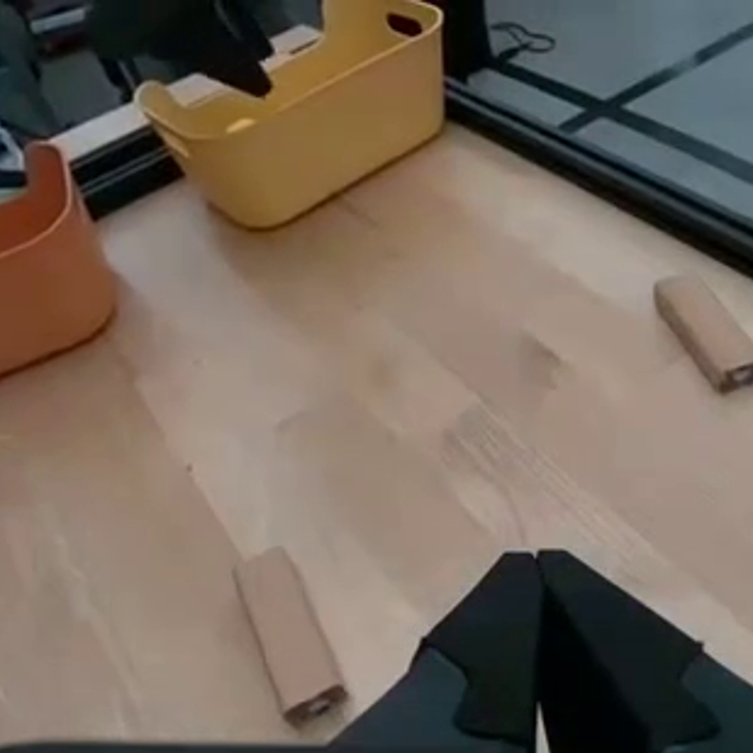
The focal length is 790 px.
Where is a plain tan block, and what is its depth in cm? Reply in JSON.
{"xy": [300, 659], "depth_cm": 31.1}
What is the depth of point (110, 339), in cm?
49.6
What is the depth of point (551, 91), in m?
2.394
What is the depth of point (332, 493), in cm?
38.0
